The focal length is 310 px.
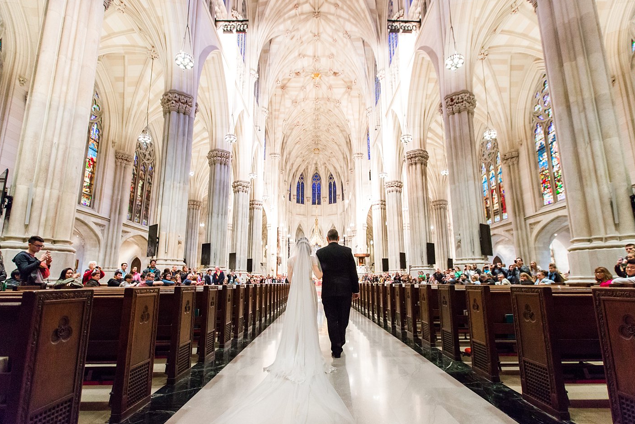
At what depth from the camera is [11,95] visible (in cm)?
1114

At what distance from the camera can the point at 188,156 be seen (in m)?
11.0

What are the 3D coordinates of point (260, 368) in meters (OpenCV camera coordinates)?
(-0.71, 1.95, 3.83)

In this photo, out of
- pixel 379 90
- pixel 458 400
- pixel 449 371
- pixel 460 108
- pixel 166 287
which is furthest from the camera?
pixel 379 90

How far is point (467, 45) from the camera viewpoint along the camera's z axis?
11.7m

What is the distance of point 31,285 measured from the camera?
4342mm

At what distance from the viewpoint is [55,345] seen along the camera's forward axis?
1.83 meters

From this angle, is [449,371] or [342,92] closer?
[449,371]

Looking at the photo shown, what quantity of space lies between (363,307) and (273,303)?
4039 mm

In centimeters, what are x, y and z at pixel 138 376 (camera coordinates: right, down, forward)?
(-154, 141, 263)

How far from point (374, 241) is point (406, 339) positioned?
1861 centimetres

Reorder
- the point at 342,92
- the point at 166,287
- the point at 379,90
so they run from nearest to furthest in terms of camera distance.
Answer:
1. the point at 166,287
2. the point at 379,90
3. the point at 342,92

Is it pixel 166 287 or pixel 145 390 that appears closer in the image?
pixel 145 390

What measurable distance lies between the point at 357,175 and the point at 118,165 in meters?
21.4

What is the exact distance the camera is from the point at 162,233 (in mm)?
9867

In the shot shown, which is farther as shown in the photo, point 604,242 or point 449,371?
point 604,242

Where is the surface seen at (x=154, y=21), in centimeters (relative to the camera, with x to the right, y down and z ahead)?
(-592, -689, 1137)

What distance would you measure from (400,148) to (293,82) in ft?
55.3

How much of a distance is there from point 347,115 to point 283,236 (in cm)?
1645

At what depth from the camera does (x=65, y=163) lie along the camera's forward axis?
19.6 feet

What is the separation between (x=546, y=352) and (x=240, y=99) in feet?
61.8

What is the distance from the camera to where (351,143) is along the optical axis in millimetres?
35483

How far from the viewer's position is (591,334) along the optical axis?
9.30 feet
